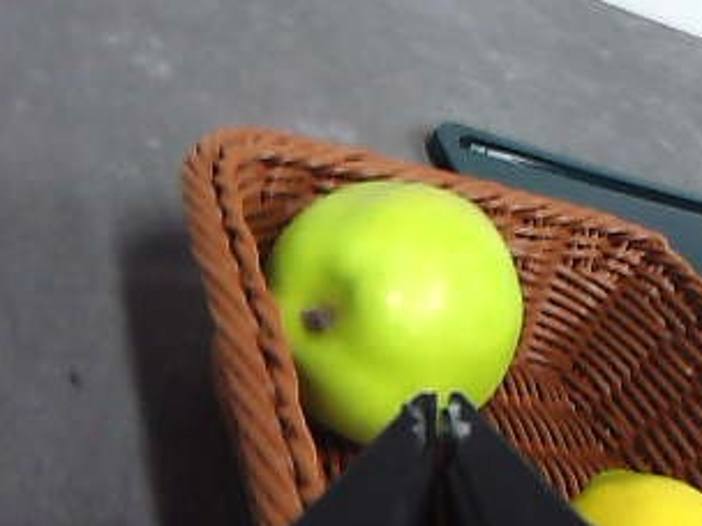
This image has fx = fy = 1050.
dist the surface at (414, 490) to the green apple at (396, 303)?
The direct distance between the surface at (414, 490) and the green apple at (396, 303) works out to 15.7 centimetres.
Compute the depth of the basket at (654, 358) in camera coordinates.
In this image, the depth of the basket at (654, 358) is roughly 36.8 centimetres.
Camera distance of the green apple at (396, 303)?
The camera's distance to the green apple at (396, 303) comes out to 26.1 centimetres.
